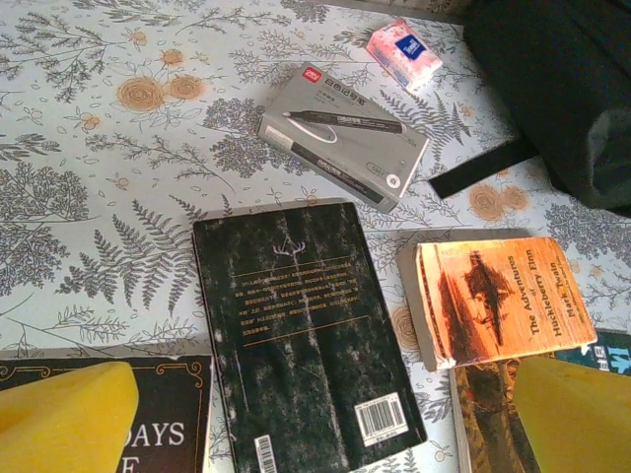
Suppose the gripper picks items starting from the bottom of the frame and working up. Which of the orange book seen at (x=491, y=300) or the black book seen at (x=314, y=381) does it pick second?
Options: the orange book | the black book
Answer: the orange book
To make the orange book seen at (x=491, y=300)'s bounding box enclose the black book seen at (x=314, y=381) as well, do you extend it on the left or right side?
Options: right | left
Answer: left
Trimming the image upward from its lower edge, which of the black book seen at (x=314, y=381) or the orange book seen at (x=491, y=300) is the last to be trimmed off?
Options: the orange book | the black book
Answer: the orange book
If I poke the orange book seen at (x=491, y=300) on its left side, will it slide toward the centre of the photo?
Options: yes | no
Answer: no
